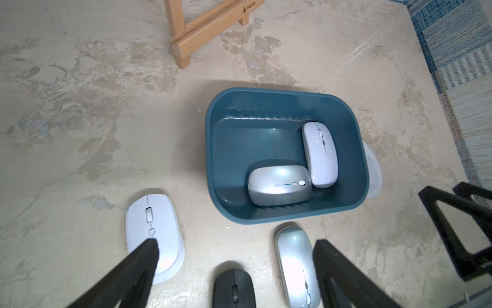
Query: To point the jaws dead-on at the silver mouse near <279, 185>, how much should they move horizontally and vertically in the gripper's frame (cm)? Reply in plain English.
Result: The alignment correction needed for the silver mouse near <279, 185> in the tool frame is 6.2 centimeters right and 7.3 centimeters down.
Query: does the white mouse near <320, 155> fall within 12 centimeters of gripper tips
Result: No
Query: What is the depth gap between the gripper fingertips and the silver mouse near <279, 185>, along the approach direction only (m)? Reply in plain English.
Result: Along the tool axis, the silver mouse near <279, 185> sits beyond the tool tip by 0.145 meters.
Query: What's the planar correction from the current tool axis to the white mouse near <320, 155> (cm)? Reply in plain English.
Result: The alignment correction needed for the white mouse near <320, 155> in the gripper's frame is 13.9 centimeters right and 5.1 centimeters down.
